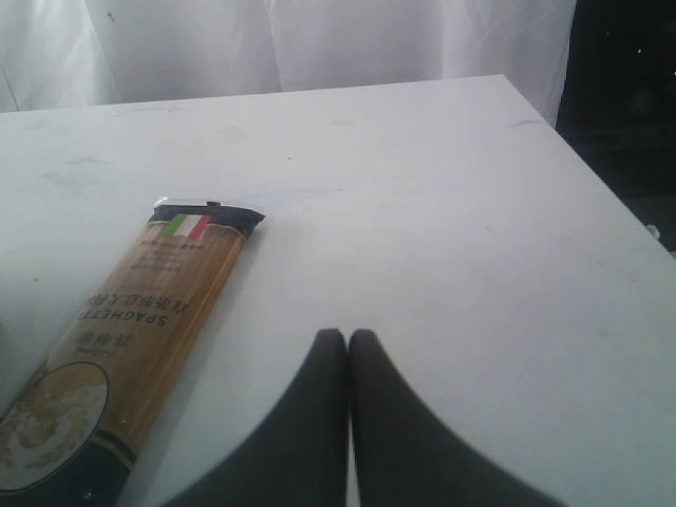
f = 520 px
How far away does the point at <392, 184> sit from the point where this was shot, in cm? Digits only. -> 51.6
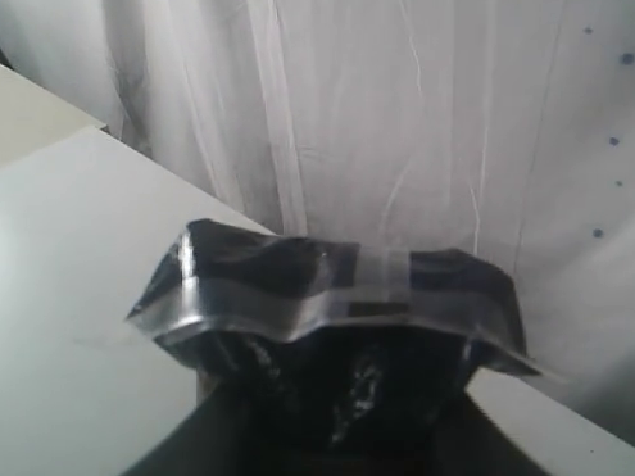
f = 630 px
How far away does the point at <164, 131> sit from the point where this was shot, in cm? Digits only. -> 132.4
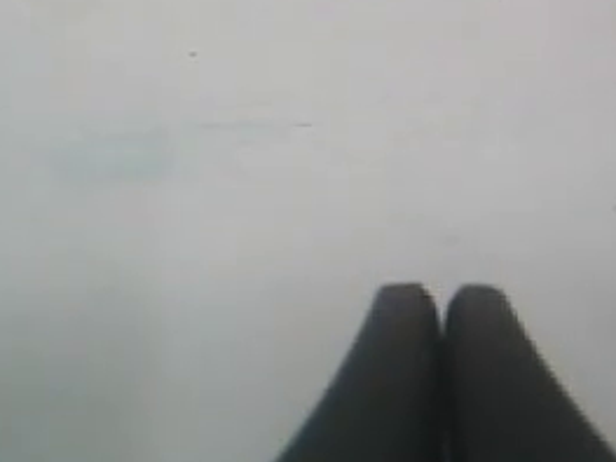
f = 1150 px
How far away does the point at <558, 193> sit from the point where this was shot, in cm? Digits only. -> 45.6
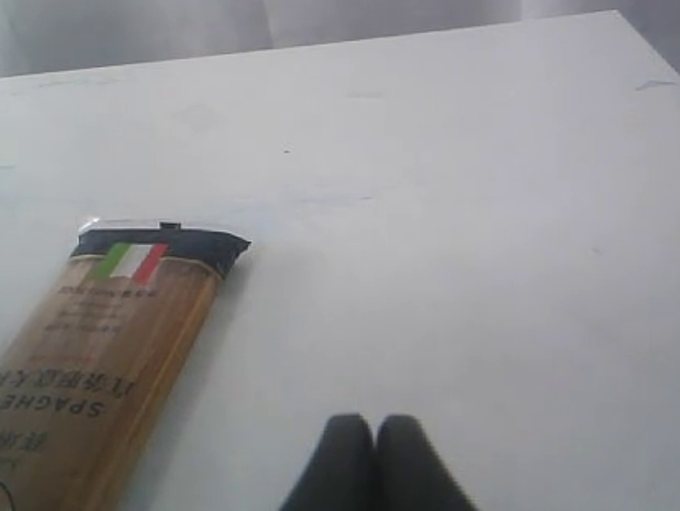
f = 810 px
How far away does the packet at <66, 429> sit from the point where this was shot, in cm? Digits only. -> 31.7
